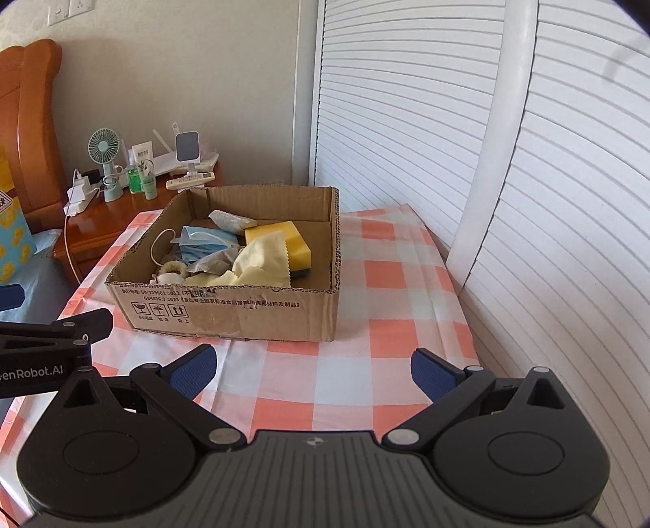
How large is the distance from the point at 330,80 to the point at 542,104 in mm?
703

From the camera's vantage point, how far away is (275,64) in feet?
2.631

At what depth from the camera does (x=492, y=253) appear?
0.362m

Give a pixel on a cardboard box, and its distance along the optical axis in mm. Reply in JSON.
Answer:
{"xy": [228, 313], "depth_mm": 292}

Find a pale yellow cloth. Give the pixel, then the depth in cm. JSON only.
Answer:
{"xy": [264, 260], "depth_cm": 32.9}

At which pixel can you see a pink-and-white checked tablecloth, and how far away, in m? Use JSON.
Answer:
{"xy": [390, 284], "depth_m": 0.399}

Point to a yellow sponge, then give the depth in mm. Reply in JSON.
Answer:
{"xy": [297, 244], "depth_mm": 369}

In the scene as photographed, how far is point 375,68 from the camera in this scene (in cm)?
55.3

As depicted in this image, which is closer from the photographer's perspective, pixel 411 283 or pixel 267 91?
pixel 411 283

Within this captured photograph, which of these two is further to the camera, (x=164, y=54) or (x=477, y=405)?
(x=164, y=54)

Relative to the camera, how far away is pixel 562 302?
263 mm

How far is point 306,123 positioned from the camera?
95.8 cm

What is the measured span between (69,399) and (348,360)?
276 mm

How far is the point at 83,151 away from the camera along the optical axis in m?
0.724

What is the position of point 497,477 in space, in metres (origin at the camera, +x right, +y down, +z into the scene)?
(0.034, 0.037, 0.040)

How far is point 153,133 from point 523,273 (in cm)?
103.5

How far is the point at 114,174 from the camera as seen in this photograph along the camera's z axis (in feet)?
2.259

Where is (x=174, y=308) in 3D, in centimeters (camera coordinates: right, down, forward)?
(-14.6, 2.9, 29.1)

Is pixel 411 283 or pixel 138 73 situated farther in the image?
pixel 138 73

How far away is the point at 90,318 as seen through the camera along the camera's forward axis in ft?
0.446

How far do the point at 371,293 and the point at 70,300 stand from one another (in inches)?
17.45
